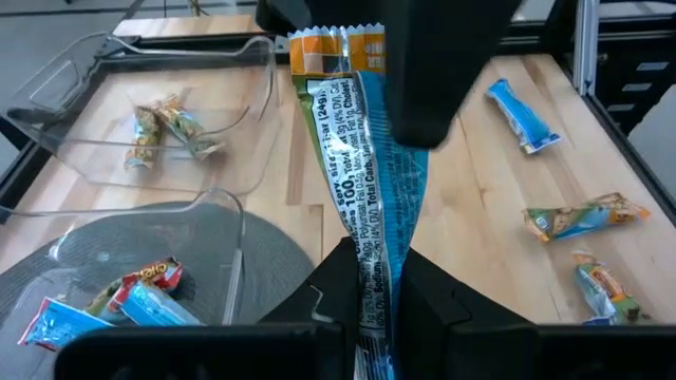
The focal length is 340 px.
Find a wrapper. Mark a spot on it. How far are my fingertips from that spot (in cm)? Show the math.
Where the fingertips would meet: pixel (372, 252), depth: about 11.0 cm
Wrapper: pixel (555, 223), depth: about 33.0 cm
Ahead = object depth - fingertip depth = 33.0 - 11.0 = 22.0 cm
Right of the fingertips: about 19.8 cm
Down from the fingertips: about 1.0 cm
Straight-line distance = sqrt(ahead^2 + right^2 + down^2) = sqrt(22.0^2 + 19.8^2 + 1.0^2) = 29.6 cm
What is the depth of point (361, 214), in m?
0.089
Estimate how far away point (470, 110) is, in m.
0.470
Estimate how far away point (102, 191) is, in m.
0.406
